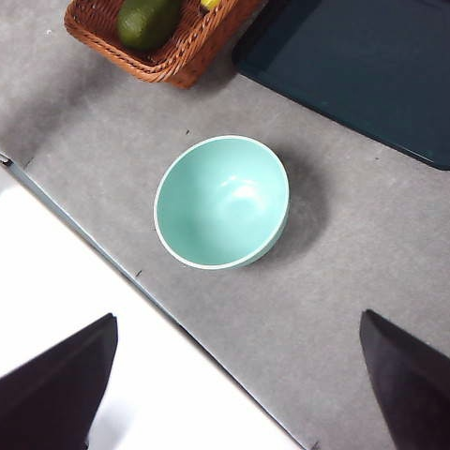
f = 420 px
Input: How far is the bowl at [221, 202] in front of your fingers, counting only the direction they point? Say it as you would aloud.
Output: Twenty-eight centimetres
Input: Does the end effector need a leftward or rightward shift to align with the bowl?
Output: Left
